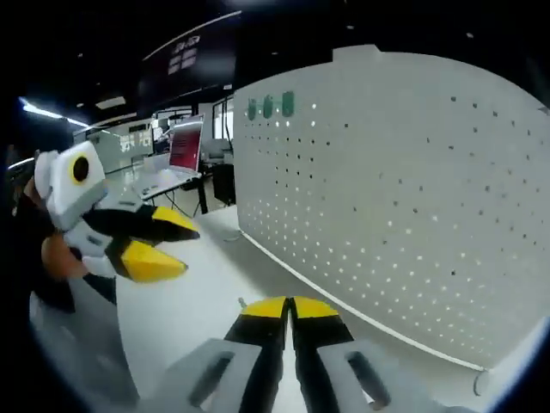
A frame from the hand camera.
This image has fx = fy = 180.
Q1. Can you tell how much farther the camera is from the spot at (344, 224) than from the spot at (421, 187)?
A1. About 3.6 inches.

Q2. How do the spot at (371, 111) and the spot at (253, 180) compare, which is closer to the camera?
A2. The spot at (371, 111).

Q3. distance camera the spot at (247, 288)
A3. About 12.6 inches.

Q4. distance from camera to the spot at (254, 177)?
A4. About 14.7 inches.

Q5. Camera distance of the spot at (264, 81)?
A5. About 10.7 inches.

